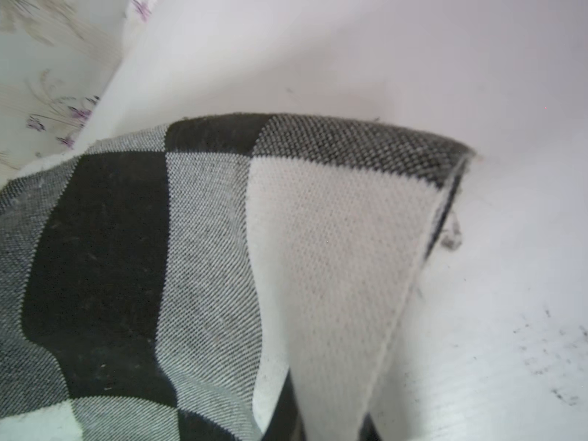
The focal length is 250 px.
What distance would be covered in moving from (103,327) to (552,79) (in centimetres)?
29.6

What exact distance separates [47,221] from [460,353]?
271 millimetres

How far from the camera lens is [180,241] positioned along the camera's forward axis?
137 millimetres

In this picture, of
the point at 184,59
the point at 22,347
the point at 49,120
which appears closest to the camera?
the point at 22,347

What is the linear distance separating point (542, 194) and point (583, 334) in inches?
2.89

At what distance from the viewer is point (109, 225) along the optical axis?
0.517 feet

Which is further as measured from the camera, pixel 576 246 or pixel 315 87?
pixel 315 87

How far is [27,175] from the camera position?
0.188 meters

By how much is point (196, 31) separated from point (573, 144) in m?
0.322

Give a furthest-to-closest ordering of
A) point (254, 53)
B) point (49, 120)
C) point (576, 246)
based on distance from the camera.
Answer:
1. point (49, 120)
2. point (254, 53)
3. point (576, 246)

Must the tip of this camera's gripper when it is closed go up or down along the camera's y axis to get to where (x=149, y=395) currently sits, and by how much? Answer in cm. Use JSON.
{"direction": "down", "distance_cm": 5.6}

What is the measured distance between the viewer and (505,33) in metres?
0.140

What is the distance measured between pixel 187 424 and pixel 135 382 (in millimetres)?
42

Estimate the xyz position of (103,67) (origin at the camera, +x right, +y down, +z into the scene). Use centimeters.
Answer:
(-24.6, -18.6, 34.2)

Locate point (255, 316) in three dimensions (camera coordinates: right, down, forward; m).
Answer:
(-0.018, 0.042, 0.118)

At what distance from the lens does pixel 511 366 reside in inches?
5.34

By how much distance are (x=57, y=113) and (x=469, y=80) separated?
1.637 ft

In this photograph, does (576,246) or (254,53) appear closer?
(576,246)

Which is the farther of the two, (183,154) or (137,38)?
(137,38)

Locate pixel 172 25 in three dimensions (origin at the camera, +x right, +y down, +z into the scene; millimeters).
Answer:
(-130, -197, 279)

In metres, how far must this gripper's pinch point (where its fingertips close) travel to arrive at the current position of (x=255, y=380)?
0.044

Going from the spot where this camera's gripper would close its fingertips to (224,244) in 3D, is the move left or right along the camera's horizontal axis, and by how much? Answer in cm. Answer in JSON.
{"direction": "left", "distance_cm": 4.1}

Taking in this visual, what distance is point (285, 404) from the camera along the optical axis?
69 millimetres

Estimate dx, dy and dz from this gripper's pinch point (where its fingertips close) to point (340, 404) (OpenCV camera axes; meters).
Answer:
(0.004, -0.005, -0.031)

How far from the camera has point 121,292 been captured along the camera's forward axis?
0.157 meters

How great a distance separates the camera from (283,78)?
0.694 ft

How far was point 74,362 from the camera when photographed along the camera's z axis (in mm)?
173
